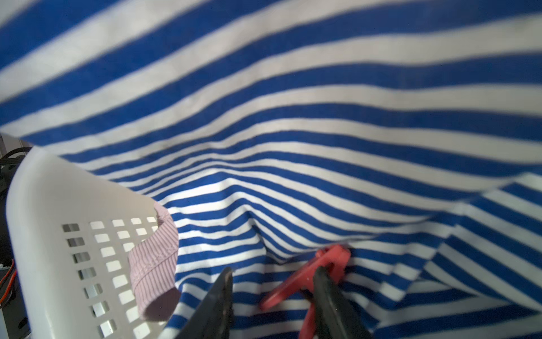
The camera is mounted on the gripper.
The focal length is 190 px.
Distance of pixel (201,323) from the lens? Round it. Around 0.06 m.
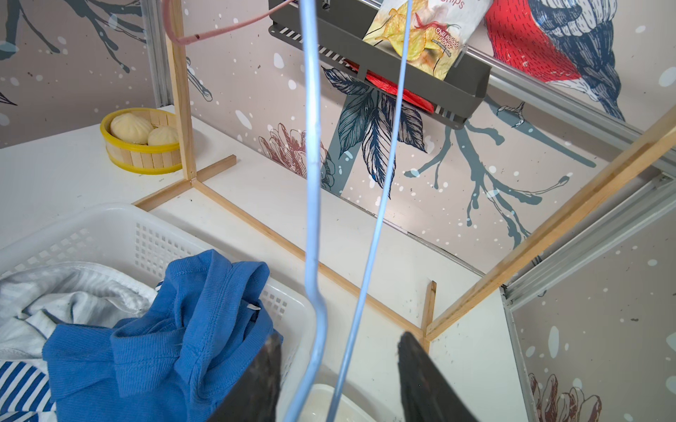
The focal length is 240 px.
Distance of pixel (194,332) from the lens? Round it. Around 0.22 m.
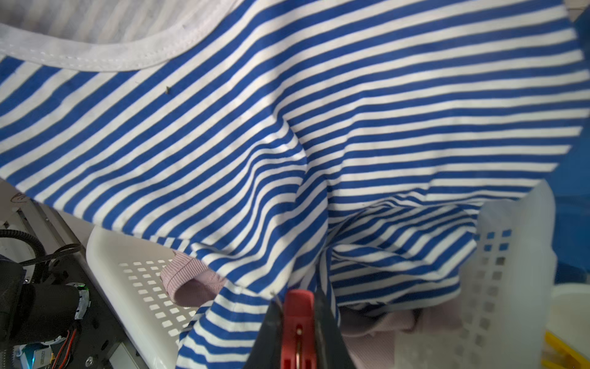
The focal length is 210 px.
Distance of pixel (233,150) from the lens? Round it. Around 0.13 m.
